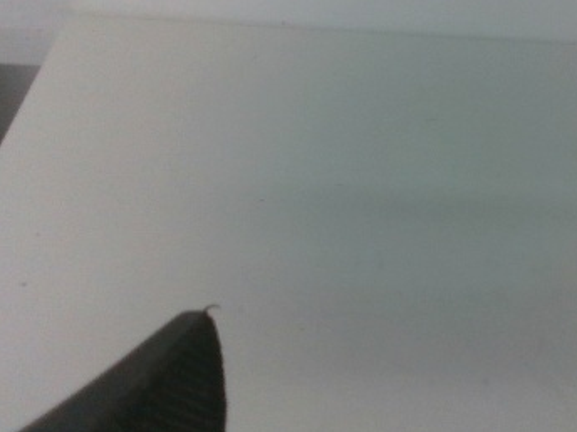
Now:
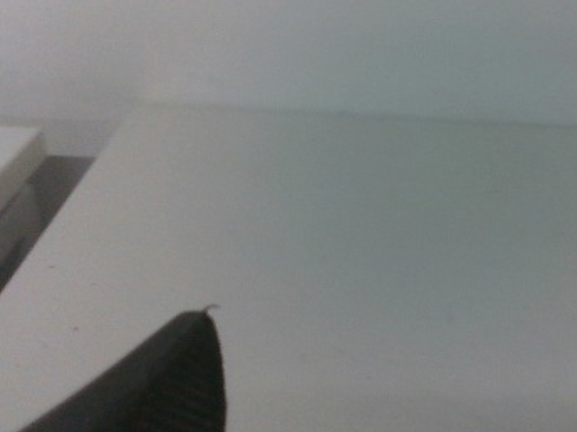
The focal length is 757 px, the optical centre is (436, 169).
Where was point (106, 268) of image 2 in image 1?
[49, 215]
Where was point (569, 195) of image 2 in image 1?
[503, 122]
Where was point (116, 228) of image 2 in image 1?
[56, 169]
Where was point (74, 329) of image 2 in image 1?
[23, 283]
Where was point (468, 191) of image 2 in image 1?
[406, 120]
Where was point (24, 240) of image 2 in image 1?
out of view
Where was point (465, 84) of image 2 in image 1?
out of view
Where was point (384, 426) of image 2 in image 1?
[316, 376]
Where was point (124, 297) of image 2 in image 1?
[69, 247]
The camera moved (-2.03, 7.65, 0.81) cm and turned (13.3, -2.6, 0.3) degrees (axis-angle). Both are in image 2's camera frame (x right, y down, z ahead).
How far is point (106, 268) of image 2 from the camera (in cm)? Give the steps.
Match in image 1: (49, 215)
Lens distortion: small
Without the rotation = (49, 215) rotated by (-13.3, 2.6, -0.3) degrees = (77, 396)
Parallax in y = 396 − 268 = 128 px
Pixels from centre = 396 − 169 = 227 px
Depth = (focal length × move down − pixels from centre × move ahead) ÷ parallax = (757 × 7.65 − 227 × 0.81) ÷ 128 = (5791.05 − 183.87) ÷ 128 = 5607.18 ÷ 128 = 43.8 cm
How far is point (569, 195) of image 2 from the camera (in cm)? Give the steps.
Match in image 1: (503, 122)
Lens distortion: small
Without the rotation = (503, 122) rotated by (-13.3, 2.6, -0.3) degrees = (539, 299)
Parallax in y = 299 − 195 = 104 px
Pixels from centre = 299 − 169 = 130 px
Depth = (focal length × move down − pixels from centre × move ahead) ÷ parallax = (757 × 7.65 − 130 × 0.81) ÷ 104 = (5791.05 − 105.3) ÷ 104 = 5685.75 ÷ 104 = 54.7 cm
